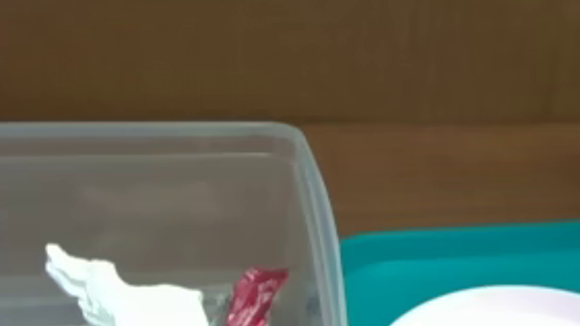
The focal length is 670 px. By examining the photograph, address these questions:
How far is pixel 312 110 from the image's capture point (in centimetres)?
61.4

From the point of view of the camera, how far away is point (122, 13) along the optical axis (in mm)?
569

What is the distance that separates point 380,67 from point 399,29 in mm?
36

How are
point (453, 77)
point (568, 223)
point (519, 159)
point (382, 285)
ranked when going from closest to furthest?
point (382, 285) → point (568, 223) → point (519, 159) → point (453, 77)

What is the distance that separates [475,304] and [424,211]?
14.0 centimetres

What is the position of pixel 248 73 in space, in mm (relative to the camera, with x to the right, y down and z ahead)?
(-33, -75, 596)

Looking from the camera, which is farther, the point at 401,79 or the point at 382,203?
the point at 401,79

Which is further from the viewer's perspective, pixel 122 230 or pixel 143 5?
pixel 143 5

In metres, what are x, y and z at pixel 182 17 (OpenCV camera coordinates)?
(-0.083, -0.115, 0.573)

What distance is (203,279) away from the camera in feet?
1.253

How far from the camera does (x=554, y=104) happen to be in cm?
62.2

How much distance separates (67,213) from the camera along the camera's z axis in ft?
1.179

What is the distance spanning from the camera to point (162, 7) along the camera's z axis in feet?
1.862

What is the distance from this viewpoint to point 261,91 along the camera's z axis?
604 millimetres

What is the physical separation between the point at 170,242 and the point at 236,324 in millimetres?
82

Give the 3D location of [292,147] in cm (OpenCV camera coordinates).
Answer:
(0.2, -0.7, 33.1)

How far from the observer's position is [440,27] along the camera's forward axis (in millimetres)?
583

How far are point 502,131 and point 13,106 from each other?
423mm

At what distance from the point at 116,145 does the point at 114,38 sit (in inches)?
10.12

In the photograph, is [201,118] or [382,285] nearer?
[382,285]

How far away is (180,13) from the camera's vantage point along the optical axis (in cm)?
57.1

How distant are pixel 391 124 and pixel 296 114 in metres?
0.087

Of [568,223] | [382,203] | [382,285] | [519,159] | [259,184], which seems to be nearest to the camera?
[259,184]
